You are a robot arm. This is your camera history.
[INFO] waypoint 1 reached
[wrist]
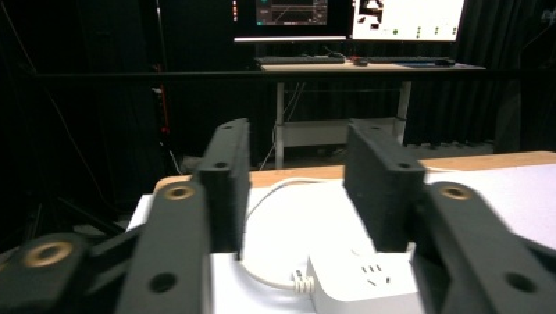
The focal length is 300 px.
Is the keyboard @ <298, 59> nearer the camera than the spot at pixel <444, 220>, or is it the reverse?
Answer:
The spot at pixel <444, 220>.
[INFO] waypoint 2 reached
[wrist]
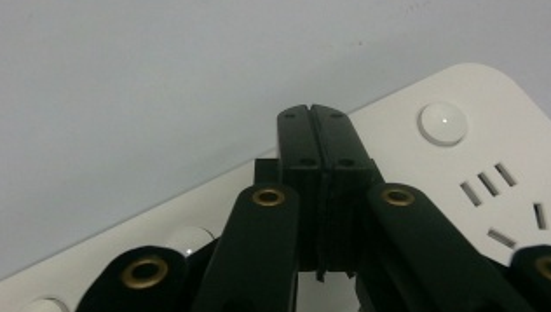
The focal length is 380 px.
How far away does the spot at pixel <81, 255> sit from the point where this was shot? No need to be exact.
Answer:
0.1 m.
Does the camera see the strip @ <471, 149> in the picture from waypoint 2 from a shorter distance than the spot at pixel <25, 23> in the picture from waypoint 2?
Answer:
Yes.
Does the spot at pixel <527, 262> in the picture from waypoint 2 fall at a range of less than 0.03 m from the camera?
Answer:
No.
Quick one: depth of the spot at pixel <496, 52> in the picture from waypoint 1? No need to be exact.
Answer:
2.4 m.
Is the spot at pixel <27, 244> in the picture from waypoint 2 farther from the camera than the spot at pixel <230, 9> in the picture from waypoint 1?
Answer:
No.
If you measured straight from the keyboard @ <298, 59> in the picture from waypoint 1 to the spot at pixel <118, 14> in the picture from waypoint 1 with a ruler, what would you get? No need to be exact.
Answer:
0.8 m.
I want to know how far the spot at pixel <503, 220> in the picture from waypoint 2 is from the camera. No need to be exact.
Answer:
0.1 m.
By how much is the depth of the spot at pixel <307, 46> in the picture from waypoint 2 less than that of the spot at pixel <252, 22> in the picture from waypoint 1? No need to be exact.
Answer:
1.4 m.
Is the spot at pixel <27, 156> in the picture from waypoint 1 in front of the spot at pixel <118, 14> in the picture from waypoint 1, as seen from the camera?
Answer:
Yes.
